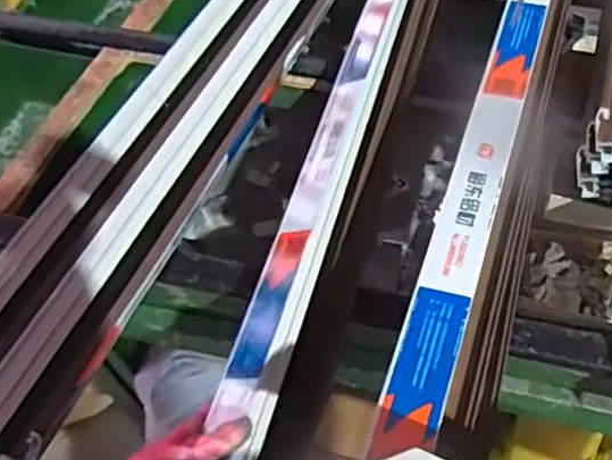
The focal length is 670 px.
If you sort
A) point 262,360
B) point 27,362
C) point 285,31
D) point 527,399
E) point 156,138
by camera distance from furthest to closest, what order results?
point 285,31, point 156,138, point 527,399, point 27,362, point 262,360

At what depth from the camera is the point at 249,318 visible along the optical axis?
0.64 m

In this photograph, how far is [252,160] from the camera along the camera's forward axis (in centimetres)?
108.3

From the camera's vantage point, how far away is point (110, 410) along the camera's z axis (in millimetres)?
1660

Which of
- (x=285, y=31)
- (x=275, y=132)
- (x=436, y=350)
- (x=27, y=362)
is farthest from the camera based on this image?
(x=275, y=132)

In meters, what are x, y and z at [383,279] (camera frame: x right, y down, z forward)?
(0.083, 0.053, 0.708)

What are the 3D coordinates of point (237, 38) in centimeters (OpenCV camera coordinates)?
(-8.8, -25.8, 92.1)

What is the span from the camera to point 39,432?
61.9 cm

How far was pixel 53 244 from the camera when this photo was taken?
75.8 cm

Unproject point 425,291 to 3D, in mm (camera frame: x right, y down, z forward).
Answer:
(93, 47, 513)

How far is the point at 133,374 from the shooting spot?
107.5cm

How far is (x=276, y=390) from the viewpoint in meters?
0.60

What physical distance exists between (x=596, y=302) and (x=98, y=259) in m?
0.57

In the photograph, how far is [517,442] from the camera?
3.305 feet

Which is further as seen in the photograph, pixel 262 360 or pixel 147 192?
pixel 147 192

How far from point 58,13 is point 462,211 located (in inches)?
38.69

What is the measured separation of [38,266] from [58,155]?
21.6cm

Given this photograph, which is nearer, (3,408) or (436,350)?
(436,350)

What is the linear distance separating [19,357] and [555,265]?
1.970ft

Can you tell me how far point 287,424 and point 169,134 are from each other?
1.246 ft

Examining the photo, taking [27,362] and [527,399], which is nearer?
[27,362]

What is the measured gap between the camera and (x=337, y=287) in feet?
2.23

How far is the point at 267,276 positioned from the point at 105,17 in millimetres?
865
